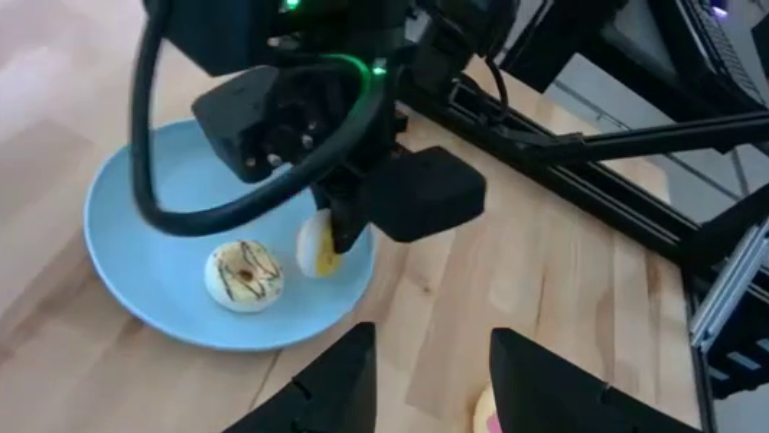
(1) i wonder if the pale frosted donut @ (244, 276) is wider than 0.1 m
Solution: no
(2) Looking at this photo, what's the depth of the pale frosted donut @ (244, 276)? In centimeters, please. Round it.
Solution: About 29 cm.
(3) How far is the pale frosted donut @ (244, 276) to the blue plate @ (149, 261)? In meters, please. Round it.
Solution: I get 0.06 m.
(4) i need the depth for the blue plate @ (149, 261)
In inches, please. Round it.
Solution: About 11 in.
